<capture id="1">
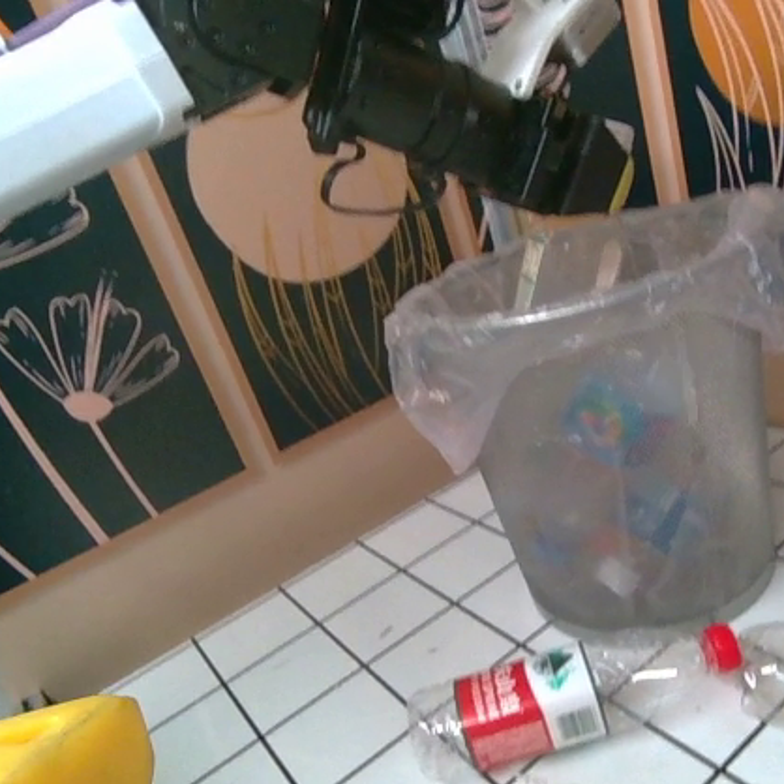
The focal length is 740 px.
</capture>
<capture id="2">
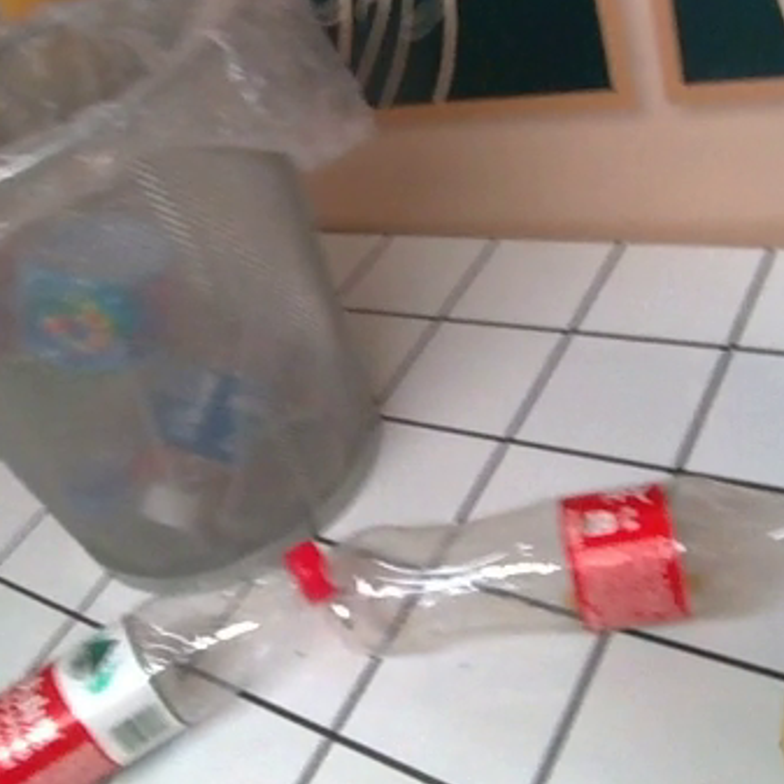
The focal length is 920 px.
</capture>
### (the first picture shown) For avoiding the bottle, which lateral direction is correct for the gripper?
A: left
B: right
A

